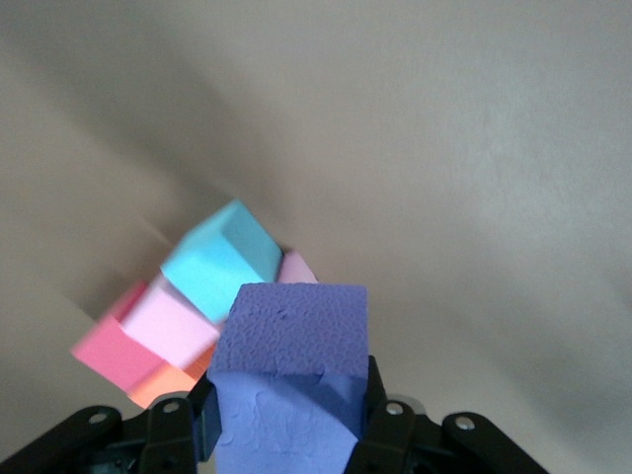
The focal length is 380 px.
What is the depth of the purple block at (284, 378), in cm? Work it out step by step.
Physical size ≈ 5.3 cm
Opposite edges: (210, 378), (365, 378)
Apparent size = 365 - 210 = 155 px
Distance from the camera = focal length * physical size / apparent size = 380 * 5.3 / 155 = 13.0 cm
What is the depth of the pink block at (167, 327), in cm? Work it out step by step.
Physical size ≈ 6.6 cm
Opposite edges: (139, 300), (198, 356)
Apparent size = sqrt((198 - 139)^2 + (356 - 300)^2) = 81 px
Distance from the camera = focal length * physical size / apparent size = 380 * 6.6 / 81 = 31.0 cm
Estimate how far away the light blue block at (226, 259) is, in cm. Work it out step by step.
Physical size ≈ 8.2 cm
Opposite edges: (182, 293), (265, 231)
Apparent size = sqrt((265 - 182)^2 + (293 - 231)^2) = 104 px
Distance from the camera = focal length * physical size / apparent size = 380 * 8.2 / 104 = 30.0 cm
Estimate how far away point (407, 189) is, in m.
0.304
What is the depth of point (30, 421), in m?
0.471
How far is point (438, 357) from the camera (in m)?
0.386
